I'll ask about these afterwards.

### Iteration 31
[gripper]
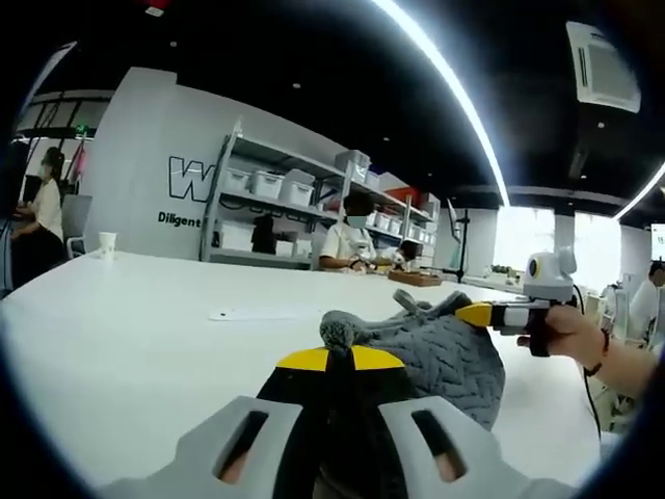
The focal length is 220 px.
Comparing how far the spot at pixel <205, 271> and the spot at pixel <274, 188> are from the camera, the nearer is the spot at pixel <205, 271>.
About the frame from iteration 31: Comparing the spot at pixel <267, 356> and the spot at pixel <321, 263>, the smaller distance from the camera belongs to the spot at pixel <267, 356>.

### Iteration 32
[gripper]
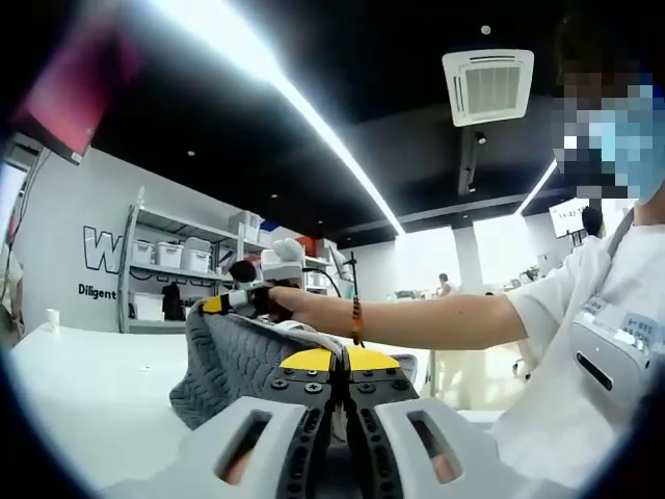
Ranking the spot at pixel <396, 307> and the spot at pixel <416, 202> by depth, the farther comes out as the spot at pixel <416, 202>.
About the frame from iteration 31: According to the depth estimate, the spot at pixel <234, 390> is 6.6 inches from the camera.
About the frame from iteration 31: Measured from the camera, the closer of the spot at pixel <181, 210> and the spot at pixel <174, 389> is the spot at pixel <174, 389>.
